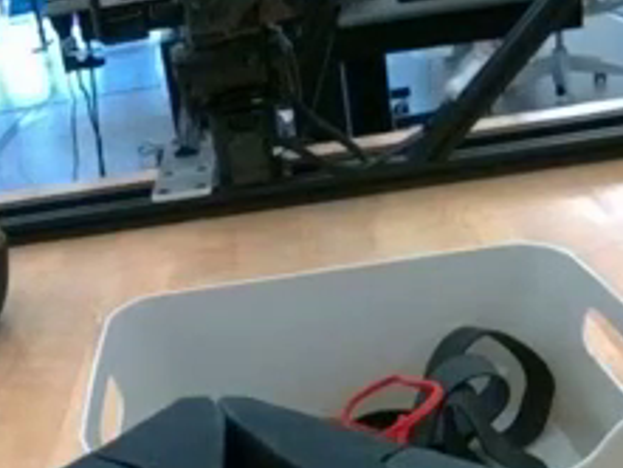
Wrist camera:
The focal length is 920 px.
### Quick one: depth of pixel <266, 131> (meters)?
0.760

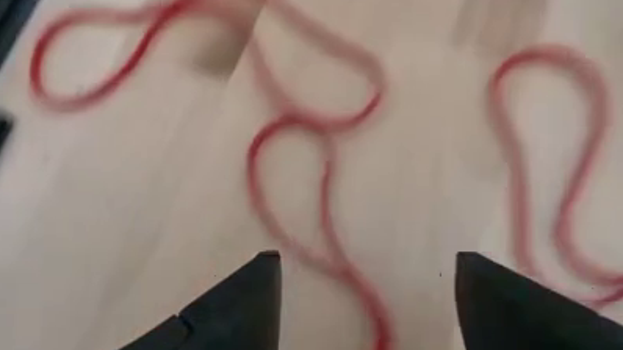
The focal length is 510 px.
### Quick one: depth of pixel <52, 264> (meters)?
0.166

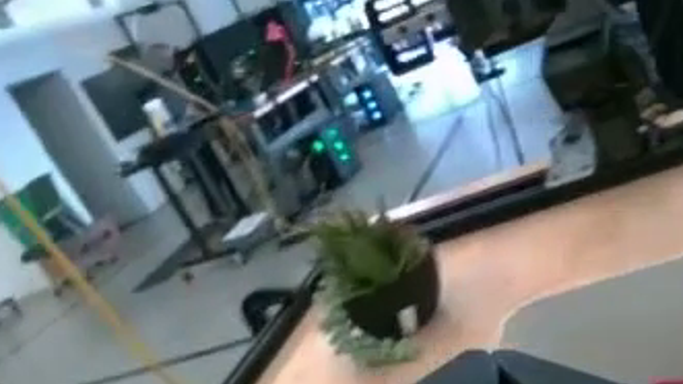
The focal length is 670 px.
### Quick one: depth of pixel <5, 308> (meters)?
5.382

